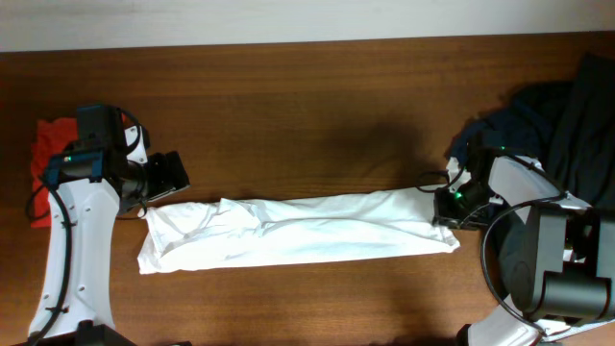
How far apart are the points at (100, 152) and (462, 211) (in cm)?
61.5
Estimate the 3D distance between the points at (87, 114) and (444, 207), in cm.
62.3
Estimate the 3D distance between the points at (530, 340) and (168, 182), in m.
0.57
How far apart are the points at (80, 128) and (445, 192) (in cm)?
63.6
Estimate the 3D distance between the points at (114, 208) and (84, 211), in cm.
4.9
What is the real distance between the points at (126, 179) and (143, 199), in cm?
13.6
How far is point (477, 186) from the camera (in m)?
0.76
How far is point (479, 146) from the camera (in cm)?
78.4
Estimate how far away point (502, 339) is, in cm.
59.3
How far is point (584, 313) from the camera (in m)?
0.48
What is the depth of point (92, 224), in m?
0.48
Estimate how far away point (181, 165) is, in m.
0.72
